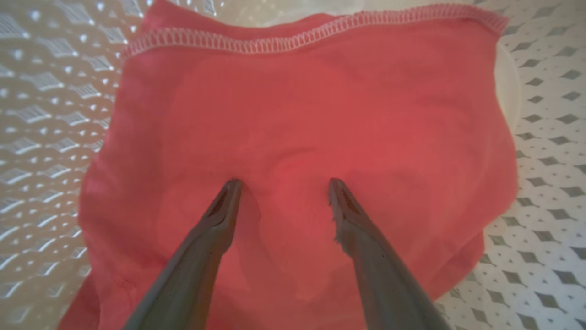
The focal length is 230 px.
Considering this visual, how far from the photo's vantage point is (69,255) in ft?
0.34
